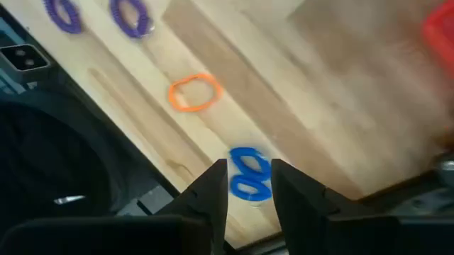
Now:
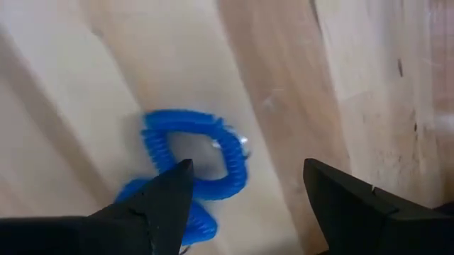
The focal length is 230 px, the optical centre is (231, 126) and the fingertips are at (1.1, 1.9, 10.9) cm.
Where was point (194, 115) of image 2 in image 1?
[245, 148]
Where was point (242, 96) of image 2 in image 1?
[263, 136]
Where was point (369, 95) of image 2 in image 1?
[325, 123]
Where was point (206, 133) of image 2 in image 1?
[251, 155]
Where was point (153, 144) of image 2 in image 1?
[233, 163]
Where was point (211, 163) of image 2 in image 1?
[257, 167]
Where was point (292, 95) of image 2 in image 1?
[285, 131]
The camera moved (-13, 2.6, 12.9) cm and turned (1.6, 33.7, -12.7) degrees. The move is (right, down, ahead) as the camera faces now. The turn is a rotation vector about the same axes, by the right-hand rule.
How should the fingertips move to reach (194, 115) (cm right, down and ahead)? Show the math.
Match in image 1: (245, 148)
Lens distortion: small
Without the rotation = (245, 148) rotated by (-1.6, -33.7, 12.7) degrees = (91, 145)
Disparity in x = 91 - 194 = -103 px
Pixels from centre = 91 - 231 = -140 px
Depth = (focal length · move right - pixels from centre · move ahead) / disparity = (230 · (-13) - (-140) · 12.9) / (-103) = (-2990 - (-1806)) / (-103) = -1184 / (-103) = 11.5 cm
Right of the camera = (x - centre x) · depth / focal length = (194 - 231) · 11.5 / 230 = -1.9 cm
Down from the camera = (y - centre y) · depth / focal length = (115 - 126) · 11.5 / 230 = -0.6 cm
From the fingertips = (right, down, depth) - fingertips = (-1.9, -0.6, 11.5) - (1.1, 1.9, 10.9) = (-3.0, -2.5, 0.6) cm
Between the fingers? no
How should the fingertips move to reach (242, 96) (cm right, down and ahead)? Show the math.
Match in image 1: (263, 136)
Lens distortion: small
Without the rotation = (263, 136) rotated by (-1.6, -33.7, 12.7) degrees = (117, 135)
Disparity in x = 117 - 242 = -125 px
Pixels from centre = 117 - 231 = -114 px
Depth = (focal length · move right - pixels from centre · move ahead) / disparity = (230 · (-13) - (-114) · 12.9) / (-125) = (-2990 - (-1470.6)) / (-125) = -1519.4 / (-125) = 12.2 cm
Right of the camera = (x - centre x) · depth / focal length = (242 - 231) · 12.2 / 230 = 0.6 cm
Down from the camera = (y - centre y) · depth / focal length = (96 - 126) · 12.2 / 230 = -1.6 cm
From the fingertips = (right, down, depth) - fingertips = (0.6, -1.6, 12.2) - (1.1, 1.9, 10.9) = (-0.5, -3.5, 1.3) cm
Between the fingers? no
